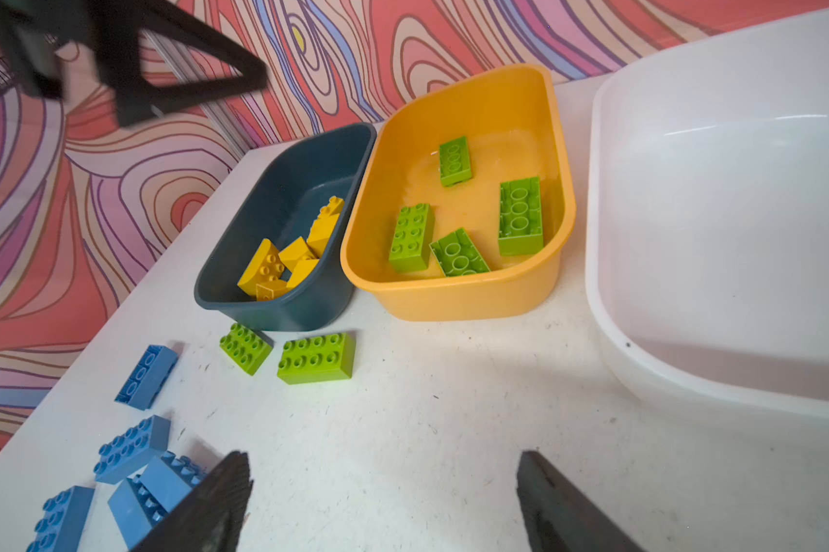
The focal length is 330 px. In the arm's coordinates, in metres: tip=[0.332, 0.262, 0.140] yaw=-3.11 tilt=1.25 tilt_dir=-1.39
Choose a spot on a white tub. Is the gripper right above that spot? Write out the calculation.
White tub: pixel (713, 220)
Spot straight below the gripper: (471, 532)
Offset right in the picture ≈ 0.194 m
Offset up in the picture ≈ 0.145 m
Picture right, in the arm's axes = (cos(yaw), sin(yaw)) = (cos(-3.11), sin(-3.11)) = (-1.000, -0.032)
Picture up, in the arm's axes = (-sin(yaw), cos(yaw)) = (0.032, -1.000)
Move = offset right × picture right + offset up × picture up = 0.194 × (-1.000, -0.032) + 0.145 × (0.032, -1.000) = (-0.189, -0.151) m
Goal = tip + move = (0.332, 0.262) + (-0.189, -0.151) = (0.143, 0.111) m
Distance to move = √((-0.189)² + (-0.151)²) = 0.242 m
Lined up (within 0.02 m)? 0.242 ≥ 0.02, so no
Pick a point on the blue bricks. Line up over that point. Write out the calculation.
Blue bricks: pixel (146, 377)
Spot straight below the gripper: (471, 532)
Offset right in the picture ≈ -0.317 m
Offset up in the picture ≈ 0.147 m
Picture right, in the arm's axes = (cos(yaw), sin(yaw)) = (cos(-3.11), sin(-3.11)) = (-1.000, -0.032)
Picture up, in the arm's axes = (-sin(yaw), cos(yaw)) = (0.032, -1.000)
Move = offset right × picture right + offset up × picture up = -0.317 × (-1.000, -0.032) + 0.147 × (0.032, -1.000) = (0.322, -0.137) m
Goal = tip + move = (0.332, 0.262) + (0.322, -0.137) = (0.654, 0.125) m
Distance to move = √(0.322² + (-0.137)²) = 0.350 m
Already lined up (within 0.02 m)? 0.350 ≥ 0.02, so no
